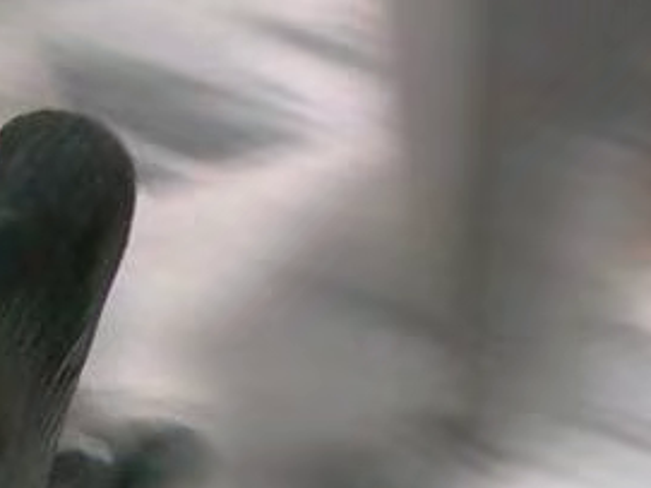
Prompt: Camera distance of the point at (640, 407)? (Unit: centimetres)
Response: 87.0cm

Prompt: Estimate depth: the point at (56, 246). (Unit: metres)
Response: 0.082m

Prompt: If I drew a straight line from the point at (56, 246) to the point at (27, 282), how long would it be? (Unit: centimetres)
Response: 0.6cm

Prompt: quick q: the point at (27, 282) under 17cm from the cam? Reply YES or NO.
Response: YES

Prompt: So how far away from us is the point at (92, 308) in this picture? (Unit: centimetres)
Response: 9.7cm

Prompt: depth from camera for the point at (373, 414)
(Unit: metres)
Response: 0.900m

